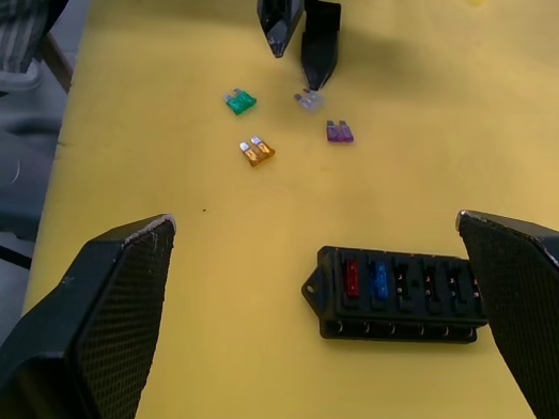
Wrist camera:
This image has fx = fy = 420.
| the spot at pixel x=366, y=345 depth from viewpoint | 236mm |
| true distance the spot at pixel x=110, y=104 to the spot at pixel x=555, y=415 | 272mm |
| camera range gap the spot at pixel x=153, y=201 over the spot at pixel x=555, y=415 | 175mm |
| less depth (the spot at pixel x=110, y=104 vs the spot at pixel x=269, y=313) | The spot at pixel x=269, y=313 |
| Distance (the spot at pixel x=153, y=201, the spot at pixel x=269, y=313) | 93mm |
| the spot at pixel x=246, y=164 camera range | 271mm |
